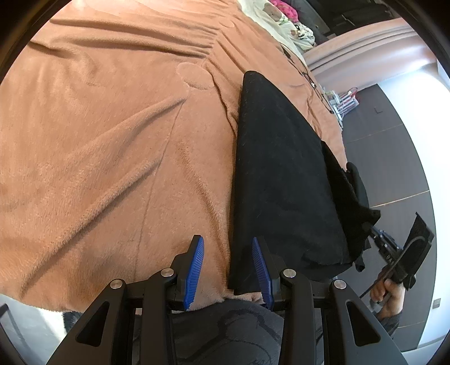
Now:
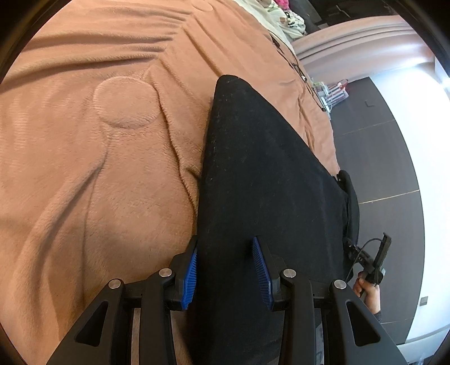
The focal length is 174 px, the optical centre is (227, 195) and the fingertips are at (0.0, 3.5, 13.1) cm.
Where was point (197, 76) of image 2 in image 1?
[231, 71]
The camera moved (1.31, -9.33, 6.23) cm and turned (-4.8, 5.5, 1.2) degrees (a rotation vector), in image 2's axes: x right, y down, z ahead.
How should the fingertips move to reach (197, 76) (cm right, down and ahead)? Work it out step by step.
In image 1: (231, 71)
Lens distortion: too large to triangulate
Depth by eye ≈ 14.5 cm
Right of the camera ≈ -3.1 cm
Down from the camera ≈ -12.2 cm
Offset = (right, down, depth) − fingertips = (-3.1, -12.2, 14.5) − (0.0, 3.5, 13.1) = (-3.1, -15.7, 1.4) cm
Between the fingers? no
